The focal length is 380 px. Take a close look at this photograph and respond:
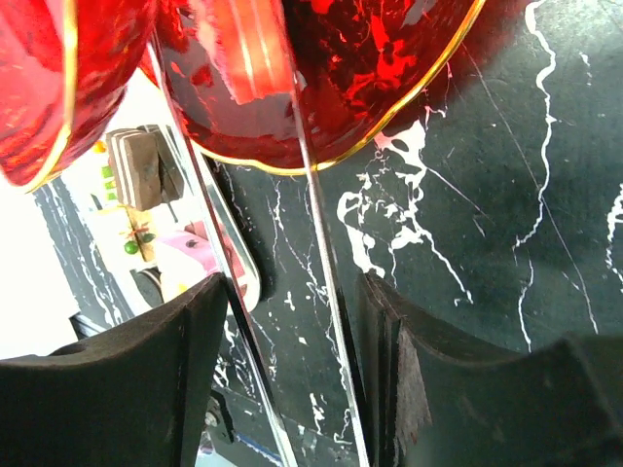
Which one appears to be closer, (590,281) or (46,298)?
(590,281)

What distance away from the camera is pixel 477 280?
0.192 m

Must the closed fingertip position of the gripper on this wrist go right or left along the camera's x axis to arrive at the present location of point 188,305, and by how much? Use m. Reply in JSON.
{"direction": "left", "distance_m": 0.026}

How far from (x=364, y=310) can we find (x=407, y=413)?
1.89 inches

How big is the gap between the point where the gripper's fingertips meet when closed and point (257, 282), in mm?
142

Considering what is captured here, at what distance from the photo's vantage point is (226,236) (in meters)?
0.306

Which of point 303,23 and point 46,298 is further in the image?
point 46,298

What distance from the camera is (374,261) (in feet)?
0.744

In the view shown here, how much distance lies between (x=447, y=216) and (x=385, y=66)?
78 mm

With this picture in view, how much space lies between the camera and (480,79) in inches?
6.26

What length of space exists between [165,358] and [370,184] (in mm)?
152

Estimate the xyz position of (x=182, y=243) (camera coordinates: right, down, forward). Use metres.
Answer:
(-0.107, 0.005, 0.316)

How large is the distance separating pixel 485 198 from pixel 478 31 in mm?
70

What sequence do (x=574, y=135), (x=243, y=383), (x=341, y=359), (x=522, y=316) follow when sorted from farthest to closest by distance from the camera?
(x=243, y=383) → (x=341, y=359) → (x=522, y=316) → (x=574, y=135)

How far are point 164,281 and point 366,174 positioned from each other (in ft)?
0.788

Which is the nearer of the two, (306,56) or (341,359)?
(306,56)

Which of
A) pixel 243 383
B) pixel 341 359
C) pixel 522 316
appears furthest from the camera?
pixel 243 383

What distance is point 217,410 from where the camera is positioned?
0.429 metres

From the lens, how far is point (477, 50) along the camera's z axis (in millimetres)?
156

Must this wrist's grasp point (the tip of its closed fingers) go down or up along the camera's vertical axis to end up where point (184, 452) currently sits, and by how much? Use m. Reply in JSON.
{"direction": "down", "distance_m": 0.038}

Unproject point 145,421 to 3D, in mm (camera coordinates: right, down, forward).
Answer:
(-32, 35, 72)

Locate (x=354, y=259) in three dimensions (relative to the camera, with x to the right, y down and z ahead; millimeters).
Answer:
(26, 14, 235)

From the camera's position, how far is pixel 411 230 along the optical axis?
0.204m

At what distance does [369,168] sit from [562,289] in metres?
0.107

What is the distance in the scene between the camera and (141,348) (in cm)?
7.5

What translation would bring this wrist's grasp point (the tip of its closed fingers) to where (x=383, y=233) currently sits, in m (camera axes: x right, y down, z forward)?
(0.048, -0.019, 0.067)

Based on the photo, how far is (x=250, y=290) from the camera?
29.6 cm
